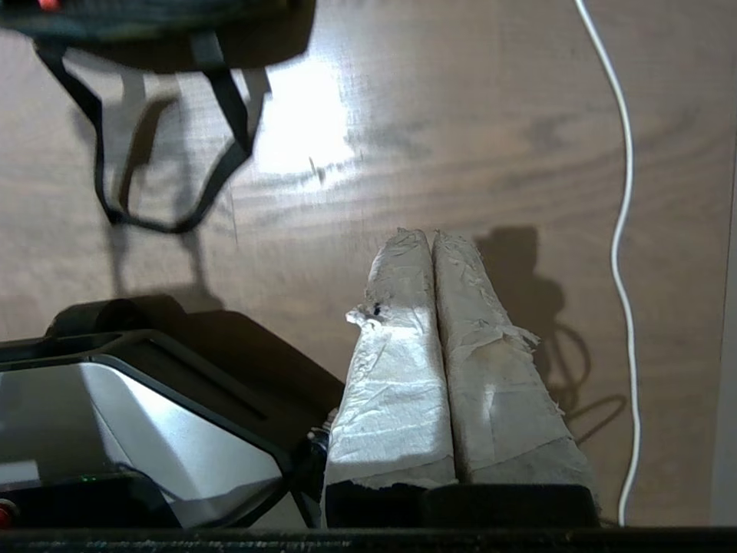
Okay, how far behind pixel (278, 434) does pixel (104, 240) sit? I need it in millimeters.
195 mm
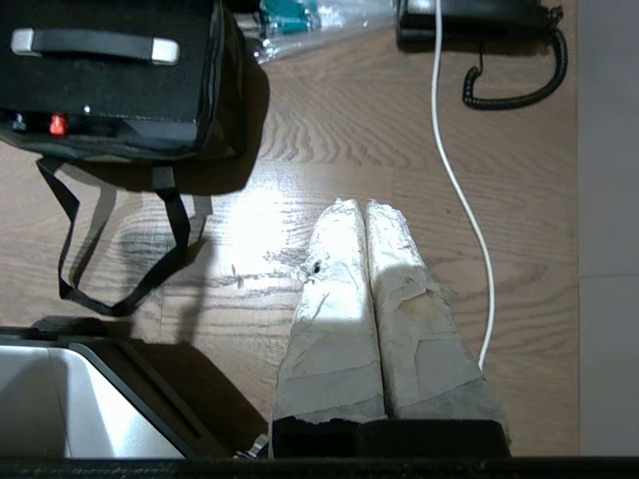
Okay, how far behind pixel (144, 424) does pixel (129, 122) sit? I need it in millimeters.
138 mm
